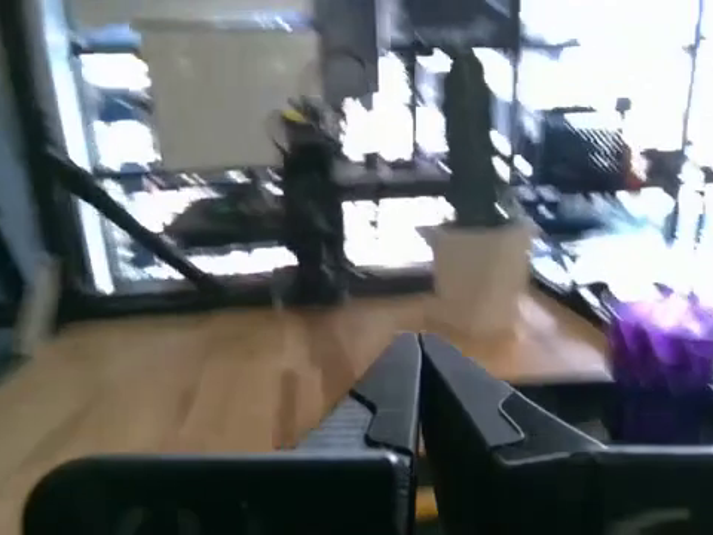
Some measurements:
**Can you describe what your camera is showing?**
A blurry view past my dark gripper fingers of a light wooden surface by a bright window, with a cactus-like plant in a white pot, a dark upright object and something shiny and purple on the right.

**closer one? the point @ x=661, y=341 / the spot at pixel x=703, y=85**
The point @ x=661, y=341 is the nearer one.

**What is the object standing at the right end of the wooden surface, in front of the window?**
It looks like a tall, dark green cactus-like plant in a white pot.

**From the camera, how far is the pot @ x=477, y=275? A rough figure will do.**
0.59 meters.

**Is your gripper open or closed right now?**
It looks closed.

